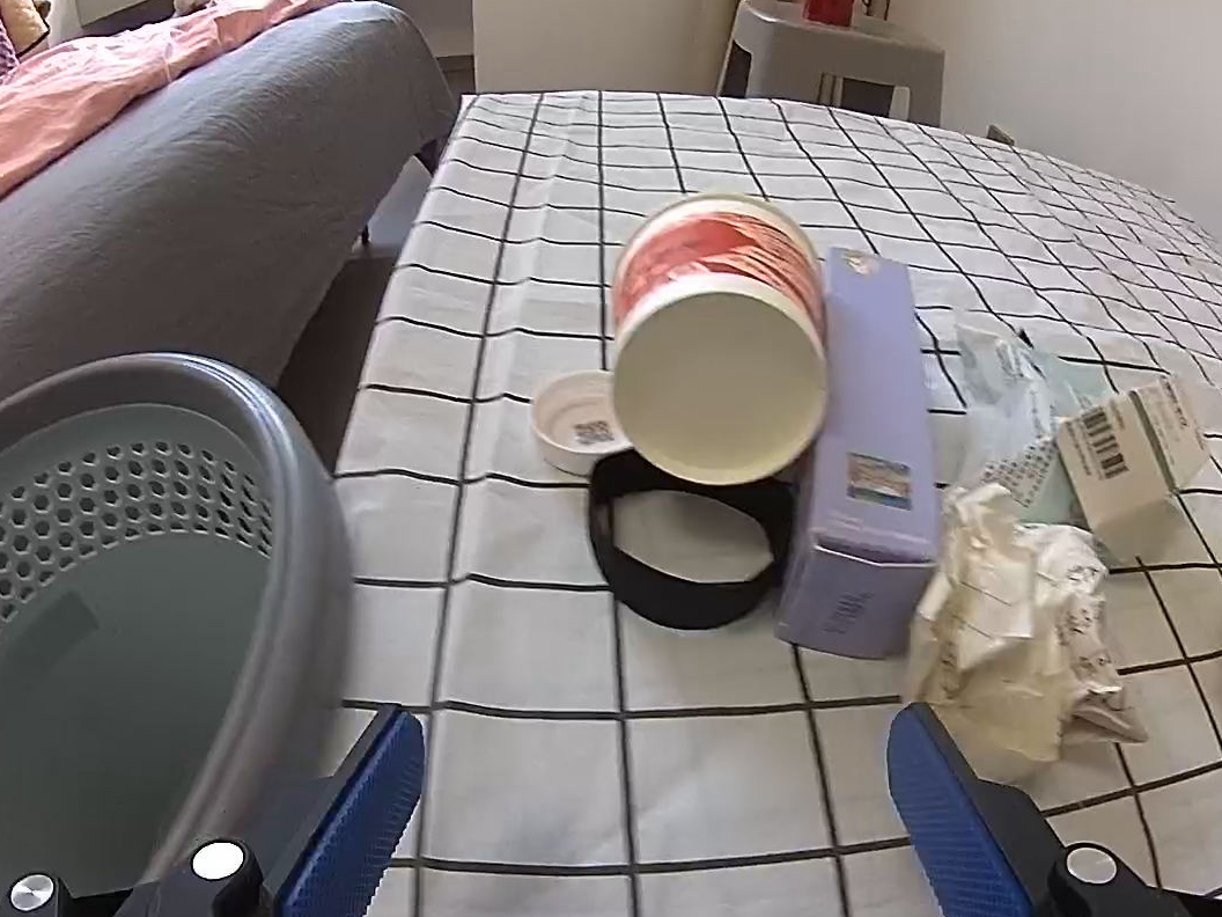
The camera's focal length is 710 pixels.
Would a robot that picked up the round grey perforated plastic bin seen at 70,653 and carried it to the lilac carton seen at 867,533 need to move it farther from the camera or closer to the camera?
Answer: Closer.
Along the camera's axes, how far is it from the paper cup seen at 719,287 to the round grey perforated plastic bin seen at 70,653 in each of left/right, up/down and forward/back?
Answer: 12.3 in to the left, 4.4 in down, 4.6 in forward.
Would the robot find the paper cup too wide for its fingers, which open to 0.81 in? Reply YES or NO.
Answer: YES.
Which way across the photo must the lilac carton seen at 867,533 be dragged so that it reaches the round grey perforated plastic bin seen at 70,653? Answer right or left.
Answer: Left.
The lilac carton seen at 867,533 is the goal: which vertical direction on screen gets the paper cup there?
Answer: Down.
